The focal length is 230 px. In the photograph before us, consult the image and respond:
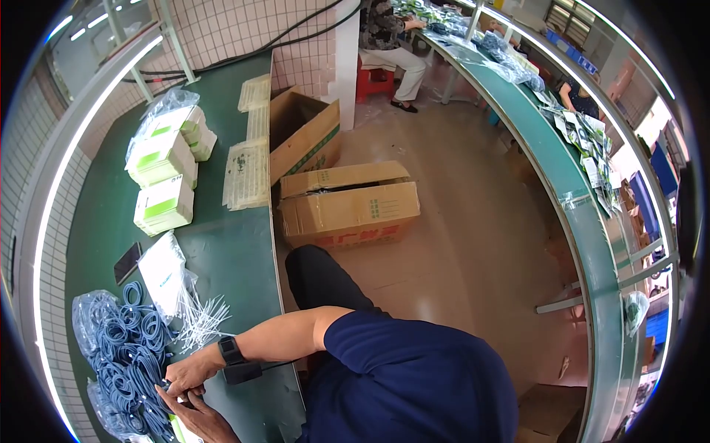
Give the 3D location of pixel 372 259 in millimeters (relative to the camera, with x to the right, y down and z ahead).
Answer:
(138, 232, 1269)

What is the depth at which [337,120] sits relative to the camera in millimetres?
1221

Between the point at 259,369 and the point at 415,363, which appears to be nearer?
the point at 415,363

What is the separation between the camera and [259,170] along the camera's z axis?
57.3cm

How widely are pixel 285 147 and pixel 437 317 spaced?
1.20 meters

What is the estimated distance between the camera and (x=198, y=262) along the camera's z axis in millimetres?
464

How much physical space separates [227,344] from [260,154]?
491mm

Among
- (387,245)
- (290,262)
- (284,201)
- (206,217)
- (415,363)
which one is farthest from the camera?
(387,245)

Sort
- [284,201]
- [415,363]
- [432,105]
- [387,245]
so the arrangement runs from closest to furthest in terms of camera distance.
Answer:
1. [415,363]
2. [284,201]
3. [387,245]
4. [432,105]

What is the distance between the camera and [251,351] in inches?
12.70

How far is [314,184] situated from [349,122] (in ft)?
2.69

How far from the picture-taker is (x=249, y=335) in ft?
1.10

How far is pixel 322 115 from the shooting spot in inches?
42.59

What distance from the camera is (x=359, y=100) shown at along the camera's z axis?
1834mm

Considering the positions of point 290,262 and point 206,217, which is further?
point 290,262

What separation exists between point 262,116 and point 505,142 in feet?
7.28

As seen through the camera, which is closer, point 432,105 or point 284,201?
point 284,201

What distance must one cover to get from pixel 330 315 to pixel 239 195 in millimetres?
376

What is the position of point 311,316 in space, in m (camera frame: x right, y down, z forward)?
(-0.064, 0.174, 0.374)

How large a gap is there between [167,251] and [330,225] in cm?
64.6

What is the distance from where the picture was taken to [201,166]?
581mm

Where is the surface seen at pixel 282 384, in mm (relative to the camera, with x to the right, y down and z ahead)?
(-135, 341, 360)

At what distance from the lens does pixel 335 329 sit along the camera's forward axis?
321 millimetres
